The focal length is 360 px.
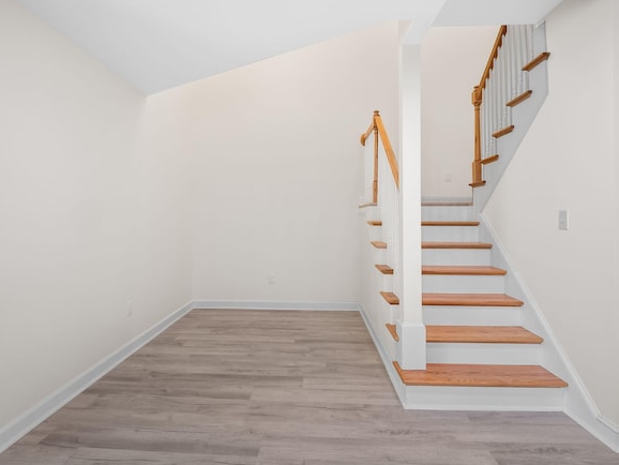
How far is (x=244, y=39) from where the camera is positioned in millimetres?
2114

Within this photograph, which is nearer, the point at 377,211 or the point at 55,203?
the point at 55,203

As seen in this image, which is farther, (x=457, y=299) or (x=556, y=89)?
(x=457, y=299)

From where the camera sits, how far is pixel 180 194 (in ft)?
12.9

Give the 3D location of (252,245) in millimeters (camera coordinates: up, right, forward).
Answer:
(-164, -713, 4375)

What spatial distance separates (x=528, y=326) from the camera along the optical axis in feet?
8.01

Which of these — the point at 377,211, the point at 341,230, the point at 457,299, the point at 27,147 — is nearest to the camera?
the point at 27,147

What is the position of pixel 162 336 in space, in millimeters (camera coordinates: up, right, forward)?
(-978, -1384, 3301)

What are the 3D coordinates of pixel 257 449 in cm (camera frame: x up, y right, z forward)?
(-104, -25, 172)

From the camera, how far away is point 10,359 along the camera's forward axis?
1.72 m

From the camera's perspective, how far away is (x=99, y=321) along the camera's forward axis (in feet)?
8.09

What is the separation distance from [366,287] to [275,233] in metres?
1.29

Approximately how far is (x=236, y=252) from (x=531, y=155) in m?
3.18

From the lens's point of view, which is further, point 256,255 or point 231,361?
point 256,255

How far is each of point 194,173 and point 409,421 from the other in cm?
355

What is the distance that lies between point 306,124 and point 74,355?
10.9 feet

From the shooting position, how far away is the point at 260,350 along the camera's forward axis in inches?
117

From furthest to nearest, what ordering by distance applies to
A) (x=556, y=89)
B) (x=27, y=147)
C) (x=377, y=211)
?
1. (x=377, y=211)
2. (x=556, y=89)
3. (x=27, y=147)

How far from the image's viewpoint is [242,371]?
258cm

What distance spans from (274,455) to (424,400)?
37.1 inches

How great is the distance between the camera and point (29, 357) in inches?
72.5

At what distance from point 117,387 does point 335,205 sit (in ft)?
9.49

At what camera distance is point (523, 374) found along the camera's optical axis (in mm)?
2170
